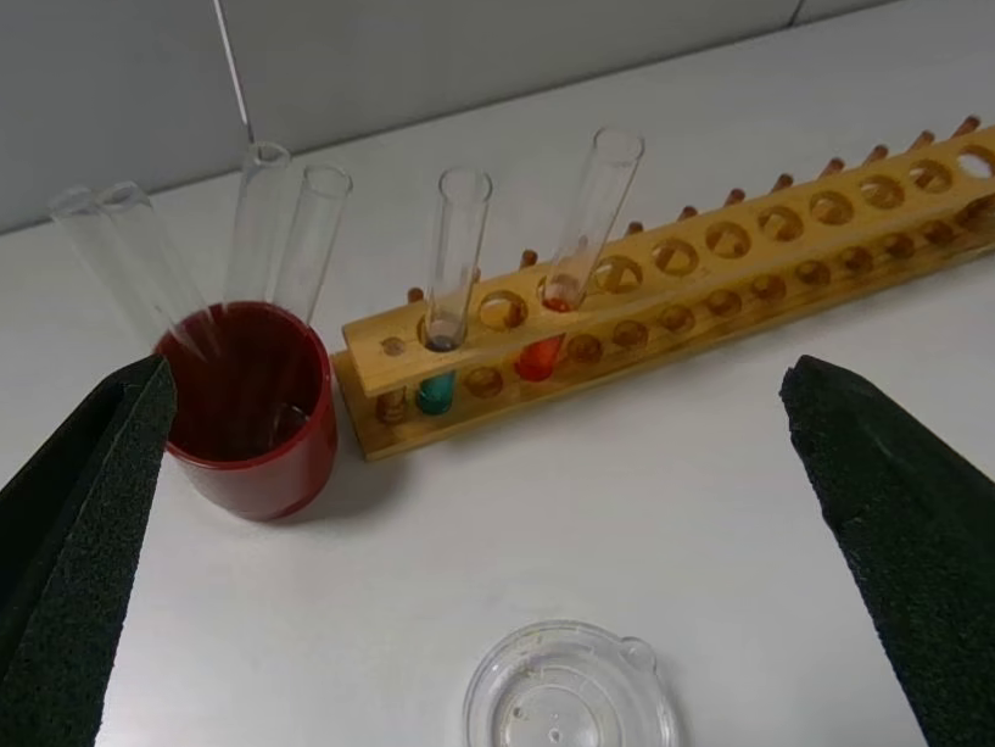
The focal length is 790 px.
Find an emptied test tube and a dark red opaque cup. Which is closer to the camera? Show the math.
Emptied test tube: pixel (614, 157), depth ≈ 28.1 cm
Dark red opaque cup: pixel (268, 371), depth ≈ 37.2 cm
Depths: 28.1 < 37.2
Closer: emptied test tube
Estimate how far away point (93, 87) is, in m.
0.418
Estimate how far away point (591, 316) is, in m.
0.357
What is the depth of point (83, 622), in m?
0.088
